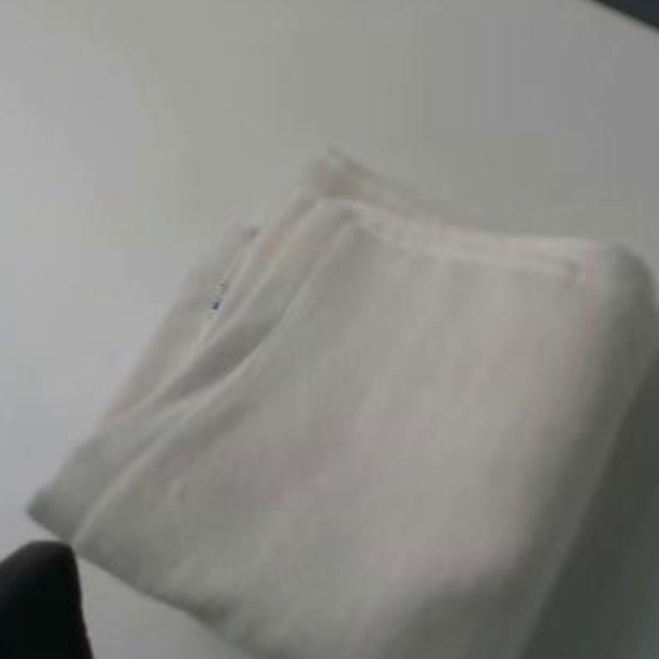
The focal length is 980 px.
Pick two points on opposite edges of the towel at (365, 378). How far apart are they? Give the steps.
Physical size ≈ 19.2 cm
Edges: (245, 648), (441, 211)
Size in the image = √((441 − 245)² + (648 − 211)²) = 479 px
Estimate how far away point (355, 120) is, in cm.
44.4
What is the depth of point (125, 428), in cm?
34.9
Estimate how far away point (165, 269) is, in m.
0.435
